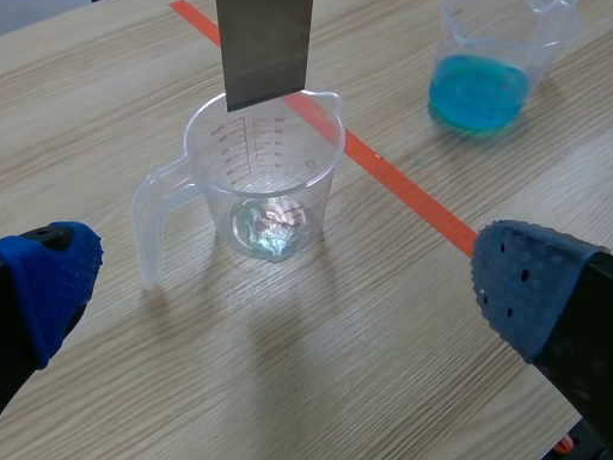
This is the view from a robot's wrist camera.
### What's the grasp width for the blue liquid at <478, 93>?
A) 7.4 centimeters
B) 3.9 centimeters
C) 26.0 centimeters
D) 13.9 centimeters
A)

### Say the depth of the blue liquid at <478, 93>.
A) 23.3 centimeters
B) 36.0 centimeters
B)

